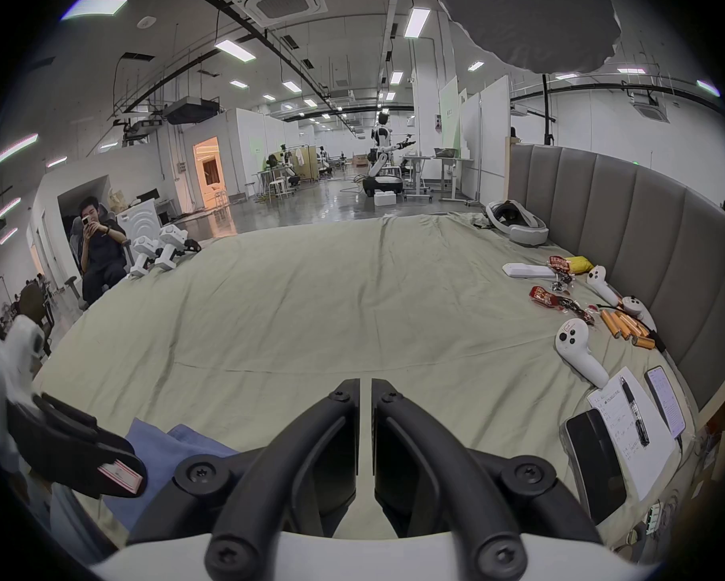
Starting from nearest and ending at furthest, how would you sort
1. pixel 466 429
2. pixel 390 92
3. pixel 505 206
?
1. pixel 466 429
2. pixel 505 206
3. pixel 390 92

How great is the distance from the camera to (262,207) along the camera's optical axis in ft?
14.40

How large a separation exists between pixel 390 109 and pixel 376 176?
11.837ft

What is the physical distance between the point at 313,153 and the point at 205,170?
3.64 metres

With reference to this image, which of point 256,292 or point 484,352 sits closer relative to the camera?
point 484,352

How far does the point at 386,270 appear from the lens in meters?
0.54

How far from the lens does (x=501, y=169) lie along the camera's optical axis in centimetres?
207.4

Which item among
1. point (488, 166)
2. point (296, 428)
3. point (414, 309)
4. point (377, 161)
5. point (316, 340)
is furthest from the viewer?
point (377, 161)

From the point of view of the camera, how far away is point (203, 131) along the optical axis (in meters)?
4.74

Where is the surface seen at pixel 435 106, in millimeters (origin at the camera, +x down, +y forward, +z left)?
(-4454, 4144, -1763)

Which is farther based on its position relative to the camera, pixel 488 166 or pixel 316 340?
pixel 488 166

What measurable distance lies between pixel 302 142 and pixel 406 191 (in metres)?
4.20

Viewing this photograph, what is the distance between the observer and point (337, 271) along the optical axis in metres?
0.55

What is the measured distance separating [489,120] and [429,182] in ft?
8.63

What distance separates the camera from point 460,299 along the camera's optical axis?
1.371 feet

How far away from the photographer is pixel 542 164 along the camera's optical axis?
571 mm

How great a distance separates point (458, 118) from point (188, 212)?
7.57 metres

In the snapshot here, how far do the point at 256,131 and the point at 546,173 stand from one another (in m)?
7.83

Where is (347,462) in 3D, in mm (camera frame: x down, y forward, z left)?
(71, 76, 6)

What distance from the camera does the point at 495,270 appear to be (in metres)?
0.49

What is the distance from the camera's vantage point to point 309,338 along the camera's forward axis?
362mm

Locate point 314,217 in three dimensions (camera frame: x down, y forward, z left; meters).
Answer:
(-1.071, 3.184, 0.702)

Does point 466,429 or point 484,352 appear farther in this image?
point 484,352
